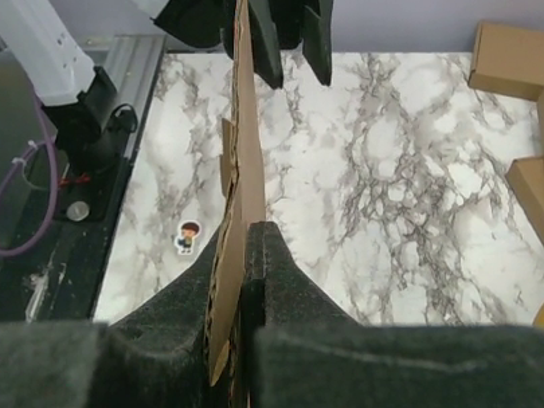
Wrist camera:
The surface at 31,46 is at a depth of 54.3 centimetres.
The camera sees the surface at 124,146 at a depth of 75.7 centimetres.
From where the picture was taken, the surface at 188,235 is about 65.3 centimetres away.
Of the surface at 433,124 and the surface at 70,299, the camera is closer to the surface at 70,299.
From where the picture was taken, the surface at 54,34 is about 55.4 centimetres away.
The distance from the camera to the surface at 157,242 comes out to 66.8 centimetres.
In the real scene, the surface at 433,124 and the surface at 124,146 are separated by 44.9 centimetres, point to point.
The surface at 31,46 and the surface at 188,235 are 27.7 centimetres apart.
